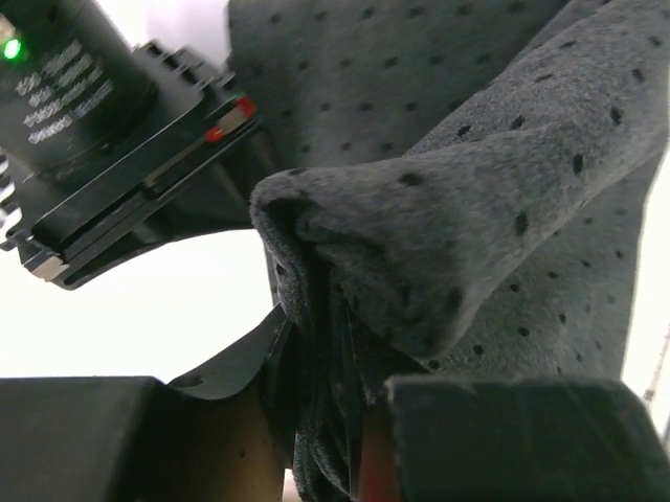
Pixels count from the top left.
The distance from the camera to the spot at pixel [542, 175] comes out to 5.2 inches.
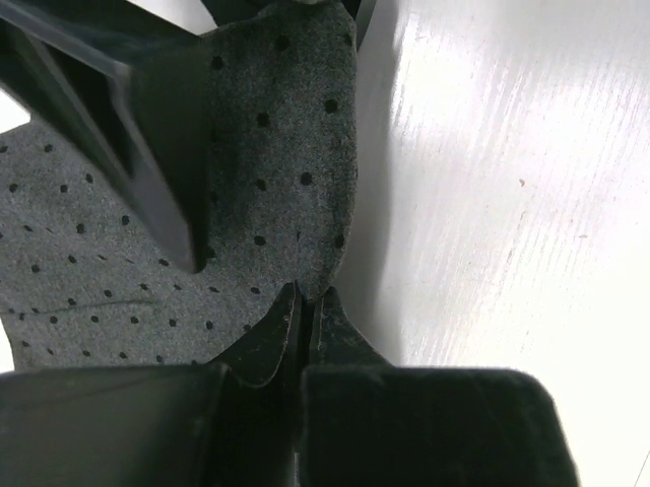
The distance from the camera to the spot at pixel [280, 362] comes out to 3.1 inches.
